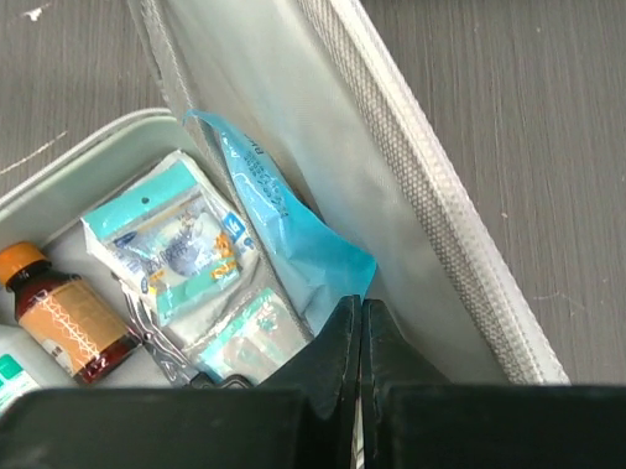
### Okay, and how long is the brown bottle @ (60, 309)? Reply in plain English.
I'd put the brown bottle @ (60, 309) at 4.0 in.

### Range to the brown bottle @ (60, 309)? Reply in plain English.
11.8 in.

### Which is farther out, the thin blue packet @ (321, 269) or the white bottle @ (16, 368)? Reply in plain English.
The white bottle is more distant.

